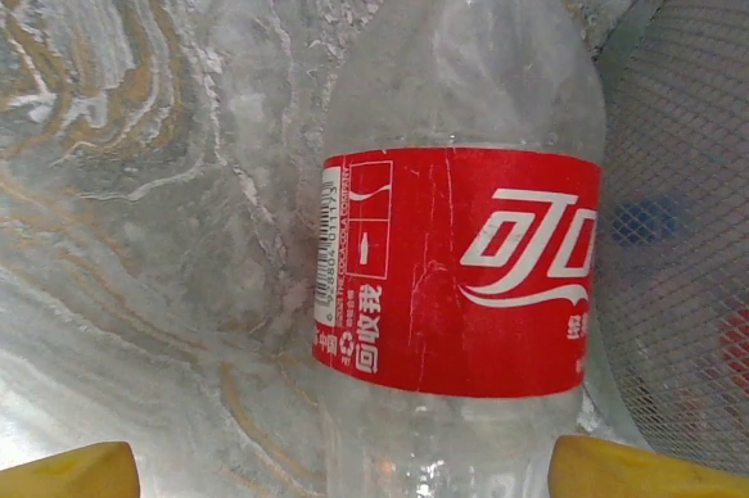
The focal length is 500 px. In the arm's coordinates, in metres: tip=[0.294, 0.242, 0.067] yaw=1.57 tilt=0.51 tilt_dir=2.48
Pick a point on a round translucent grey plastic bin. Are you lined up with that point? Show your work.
Round translucent grey plastic bin: pixel (685, 159)
Where the gripper would land: (286, 393)
Error right in the image ~ 0.094 m
Error up in the image ~ 0.061 m
Image right, in the arm's axes = (cos(yaw), sin(yaw)) = (cos(1.57), sin(1.57)) = (0.001, 1.000)
Image up, in the arm's axes = (-sin(yaw), cos(yaw)) = (-1.000, 0.001)
Move = error right * image right + error up * image up = 0.094 * (0.001, 1.000) + 0.061 * (-1.000, 0.001) = (-0.061, 0.094) m
Goal = tip + move = (0.294, 0.242) + (-0.061, 0.094) = (0.233, 0.336) m
Distance to move = sqrt((-0.061)**2 + 0.094**2) = 0.112 m
Lined up (within 0.02 m)? 0.112 >= 0.02, so no
